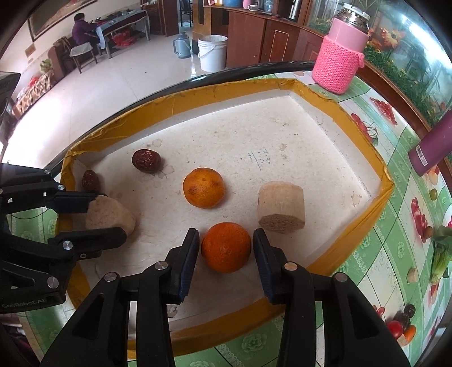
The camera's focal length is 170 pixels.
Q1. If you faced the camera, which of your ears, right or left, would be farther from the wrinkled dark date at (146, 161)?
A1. left

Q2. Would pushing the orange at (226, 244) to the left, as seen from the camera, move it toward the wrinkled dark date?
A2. yes

